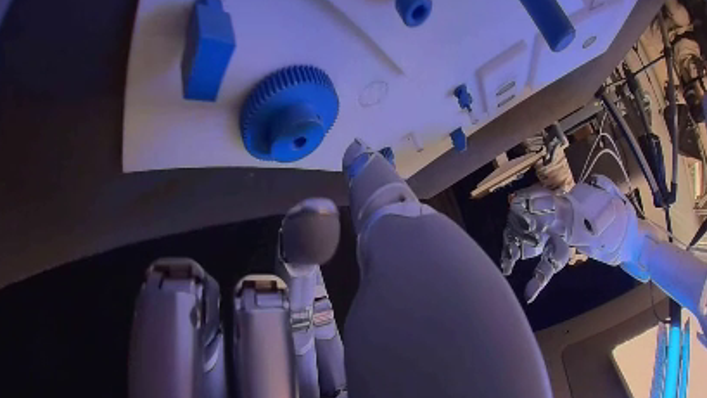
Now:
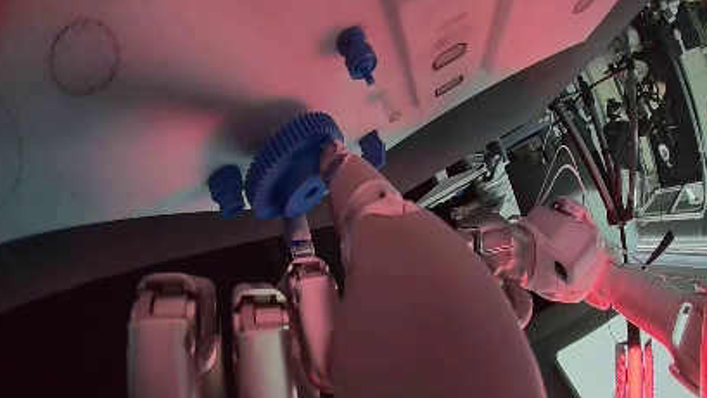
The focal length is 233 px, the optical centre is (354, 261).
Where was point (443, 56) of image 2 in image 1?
[502, 89]
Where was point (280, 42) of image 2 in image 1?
[434, 93]
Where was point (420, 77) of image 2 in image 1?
[490, 100]
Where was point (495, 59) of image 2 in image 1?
[534, 82]
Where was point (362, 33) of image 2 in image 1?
[465, 87]
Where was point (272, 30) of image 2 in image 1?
[433, 89]
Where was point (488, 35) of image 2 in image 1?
[528, 73]
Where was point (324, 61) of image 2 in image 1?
[447, 98]
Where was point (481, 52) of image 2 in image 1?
[525, 81]
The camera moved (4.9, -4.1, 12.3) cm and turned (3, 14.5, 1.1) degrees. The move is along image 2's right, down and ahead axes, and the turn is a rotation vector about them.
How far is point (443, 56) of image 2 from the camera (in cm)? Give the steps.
Same point in image 1: (502, 89)
Lens distortion: too large to triangulate
Depth ≈ 11.3 cm
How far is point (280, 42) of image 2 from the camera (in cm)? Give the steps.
Same point in image 1: (434, 93)
Lens distortion: too large to triangulate
Depth ≈ 7.2 cm
